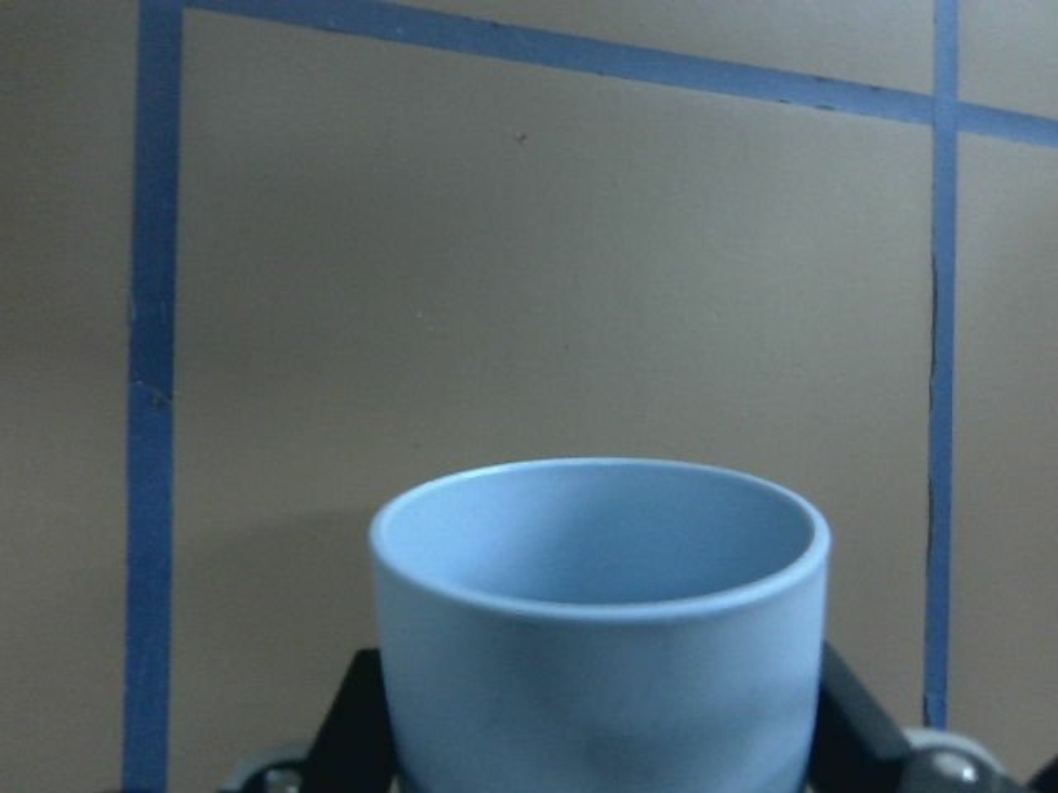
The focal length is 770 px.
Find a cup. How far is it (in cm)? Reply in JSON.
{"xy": [600, 623], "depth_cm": 13.6}
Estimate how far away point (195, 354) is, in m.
0.191
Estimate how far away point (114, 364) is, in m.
0.186
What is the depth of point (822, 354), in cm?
24.6
